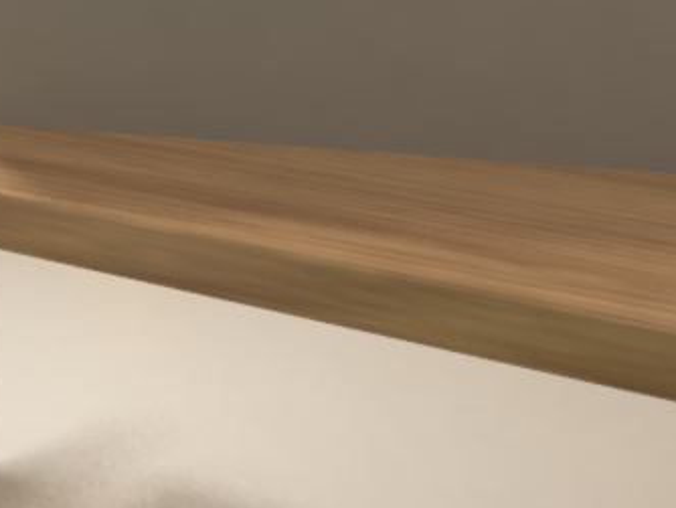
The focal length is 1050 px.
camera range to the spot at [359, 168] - 69 cm
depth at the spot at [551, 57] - 75 cm
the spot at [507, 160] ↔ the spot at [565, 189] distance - 9 cm
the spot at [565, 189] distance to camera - 69 cm
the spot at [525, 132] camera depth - 77 cm
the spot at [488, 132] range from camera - 76 cm
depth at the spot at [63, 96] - 73 cm
